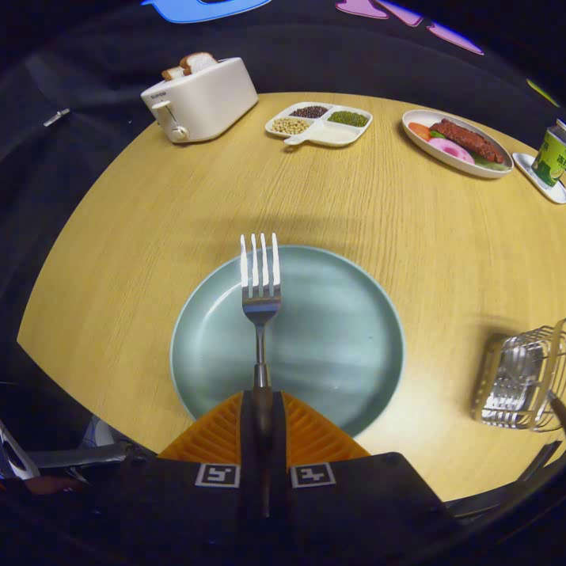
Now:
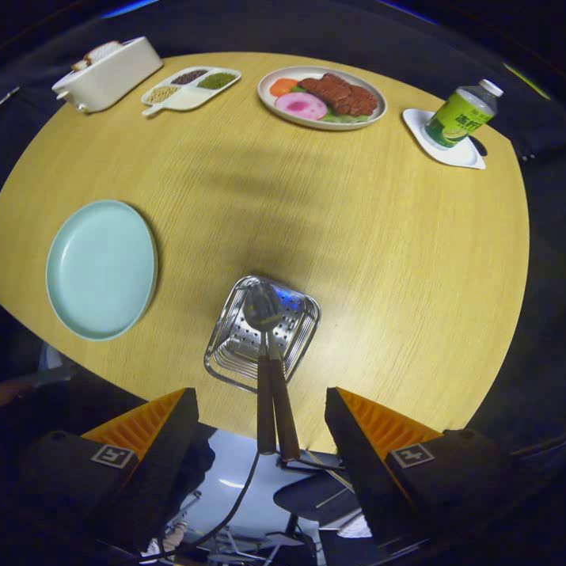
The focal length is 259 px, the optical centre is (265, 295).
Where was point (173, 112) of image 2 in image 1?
[318, 147]
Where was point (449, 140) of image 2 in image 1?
[553, 180]
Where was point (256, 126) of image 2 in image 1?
[425, 170]
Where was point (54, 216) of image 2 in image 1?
[163, 266]
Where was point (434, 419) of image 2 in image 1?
out of view
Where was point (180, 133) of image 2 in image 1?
[346, 172]
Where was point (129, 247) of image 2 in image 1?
[337, 312]
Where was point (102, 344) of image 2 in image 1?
hidden
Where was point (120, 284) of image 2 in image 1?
[326, 369]
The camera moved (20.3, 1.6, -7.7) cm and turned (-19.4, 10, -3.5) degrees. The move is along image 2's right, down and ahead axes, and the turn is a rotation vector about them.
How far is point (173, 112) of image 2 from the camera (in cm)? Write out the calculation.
Same point in image 1: (318, 147)
Lens distortion: too large to triangulate
Estimated depth ≈ 30.9 cm
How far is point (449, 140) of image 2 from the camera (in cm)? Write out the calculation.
Same point in image 1: (553, 180)
Lens distortion: too large to triangulate
Estimated depth ≈ 23.6 cm
